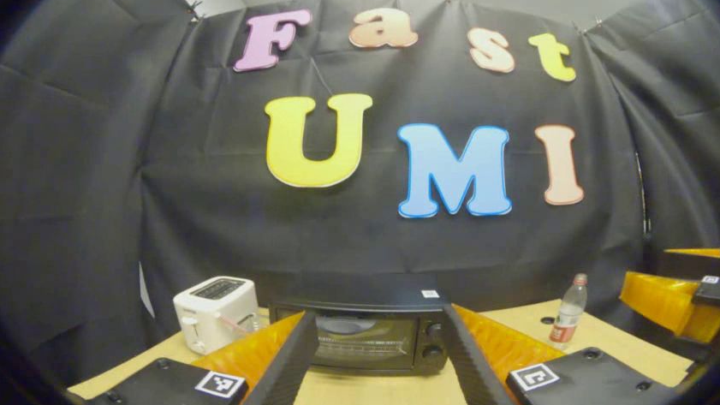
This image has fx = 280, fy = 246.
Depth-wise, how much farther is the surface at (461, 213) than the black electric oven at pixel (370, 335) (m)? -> Approximately 0.320 m.
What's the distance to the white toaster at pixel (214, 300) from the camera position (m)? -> It's about 0.503 m away.
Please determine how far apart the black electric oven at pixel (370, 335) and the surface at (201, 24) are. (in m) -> Around 1.591 m.
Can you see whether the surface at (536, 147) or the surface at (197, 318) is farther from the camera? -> The surface at (536, 147), it's more distant.
